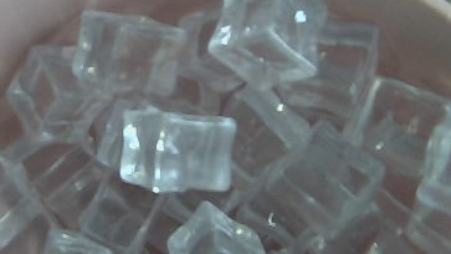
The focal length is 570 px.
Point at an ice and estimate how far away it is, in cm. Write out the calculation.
Position in the image: (174, 152)
Edge pixels: (121, 146), (230, 157)
Apparent span = sqrt((230 - 121)**2 + (157 - 146)**2) = 110 px
True span ~ 3.1 cm
Depth = focal length * true span / apparent span = 570 * 3.1 / 110 = 16.1 cm
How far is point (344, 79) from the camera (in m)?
0.154
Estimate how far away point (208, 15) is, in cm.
15.5
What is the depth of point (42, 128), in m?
0.168
